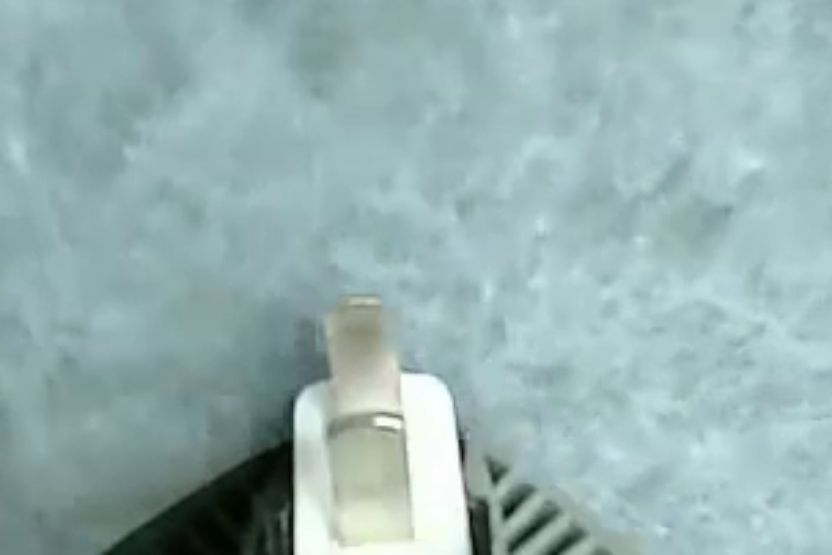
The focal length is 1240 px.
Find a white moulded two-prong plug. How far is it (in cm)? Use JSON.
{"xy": [374, 471], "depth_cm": 10.5}
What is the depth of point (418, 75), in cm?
10.1
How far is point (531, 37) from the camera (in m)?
0.099
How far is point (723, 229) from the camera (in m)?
0.109
